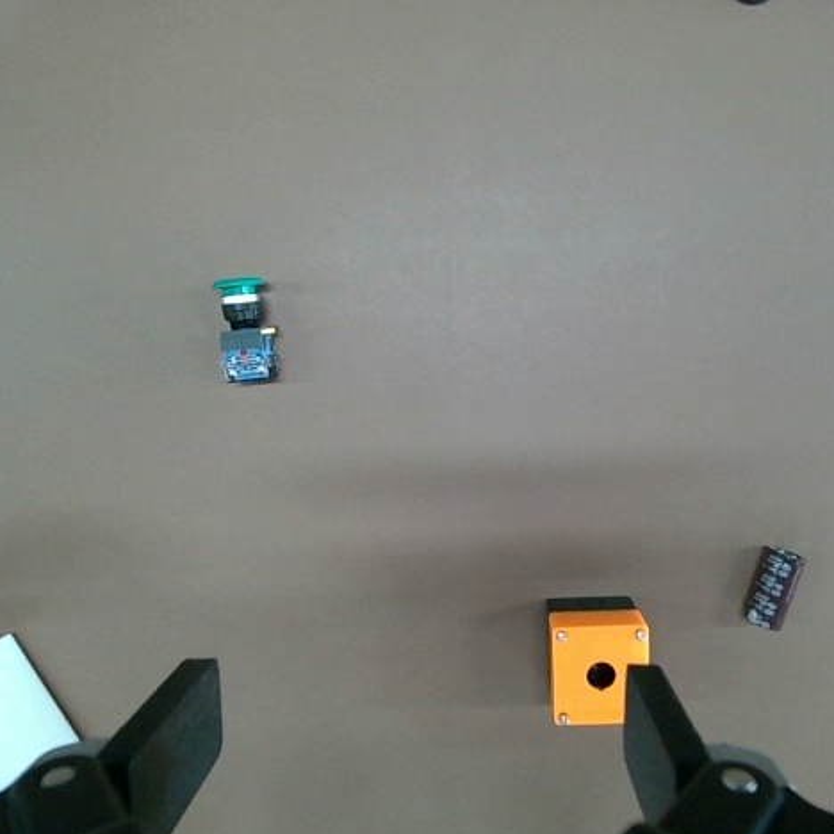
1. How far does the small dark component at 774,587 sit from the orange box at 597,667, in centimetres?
~15.6 centimetres
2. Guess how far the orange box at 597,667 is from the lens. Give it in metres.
About 0.529 metres from the camera.
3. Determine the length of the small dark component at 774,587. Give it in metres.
Probably 0.064 metres.
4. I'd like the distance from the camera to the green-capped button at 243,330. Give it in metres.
About 0.525 metres.
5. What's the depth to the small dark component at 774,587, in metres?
The depth is 0.546 metres.
